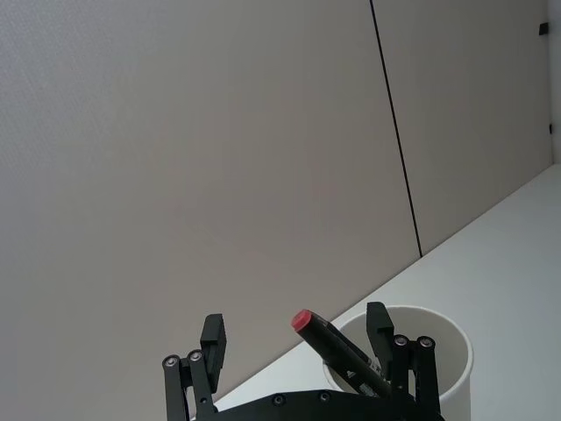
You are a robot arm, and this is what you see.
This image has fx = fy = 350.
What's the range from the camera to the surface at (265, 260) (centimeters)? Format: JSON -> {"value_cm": 38.1}
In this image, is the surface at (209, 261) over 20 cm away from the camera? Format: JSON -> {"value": true}
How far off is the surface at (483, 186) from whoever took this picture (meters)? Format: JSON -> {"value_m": 0.573}
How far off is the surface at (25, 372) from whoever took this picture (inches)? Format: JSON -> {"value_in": 11.0}
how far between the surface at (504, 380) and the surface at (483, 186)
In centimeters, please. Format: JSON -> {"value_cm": 35.6}
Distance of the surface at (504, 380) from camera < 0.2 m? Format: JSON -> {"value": false}
